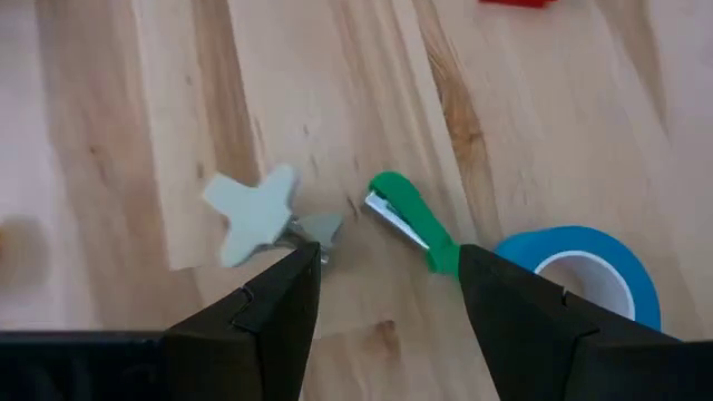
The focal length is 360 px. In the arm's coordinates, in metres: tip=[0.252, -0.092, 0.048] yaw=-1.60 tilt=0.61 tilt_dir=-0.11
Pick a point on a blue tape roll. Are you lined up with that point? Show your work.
Blue tape roll: at (579, 267)
Spot straight below the gripper: (376, 277)
Error right in the image ≈ 0.086 m
Error up in the image ≈ 0.004 m
Image right, in the arm's axes = (cos(yaw), sin(yaw)) = (cos(-1.60), sin(-1.60)) = (-0.029, -1.000)
Image up, in the arm's axes = (-sin(yaw), cos(yaw)) = (1.000, -0.029)
Move = error right * image right + error up * image up = 0.086 * (-0.029, -1.000) + 0.004 * (1.000, -0.029) = (0.002, -0.086) m
Target = tip + move = (0.252, -0.092) + (0.002, -0.086) = (0.254, -0.178) m
Length of the move = sqrt(0.002^2 + (-0.086)^2) = 0.086 m
Lined up (within 0.02 m)? 0.086 >= 0.02, so no
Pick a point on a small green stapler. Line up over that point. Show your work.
Small green stapler: at (410, 219)
Spot straight below the gripper: (376, 277)
Error right in the image ≈ 0.013 m
Error up in the image ≈ 0.022 m
Image right, in the arm's axes = (cos(yaw), sin(yaw)) = (cos(-1.60), sin(-1.60)) = (-0.029, -1.000)
Image up, in the arm's axes = (-sin(yaw), cos(yaw)) = (1.000, -0.029)
Move = error right * image right + error up * image up = 0.013 * (-0.029, -1.000) + 0.022 * (1.000, -0.029) = (0.022, -0.014) m
Target = tip + move = (0.252, -0.092) + (0.022, -0.014) = (0.274, -0.106) m
Length of the move = sqrt(0.022^2 + (-0.014)^2) = 0.026 m
Lined up already (within 0.02 m)? 0.026 >= 0.02, so no
